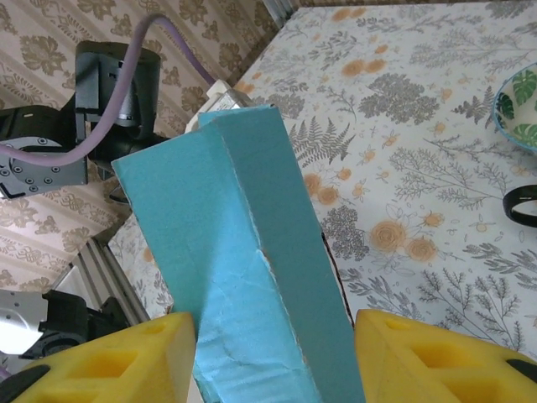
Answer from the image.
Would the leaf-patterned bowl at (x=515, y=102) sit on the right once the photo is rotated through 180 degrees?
No.

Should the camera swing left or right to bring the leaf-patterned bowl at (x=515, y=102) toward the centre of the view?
Right.

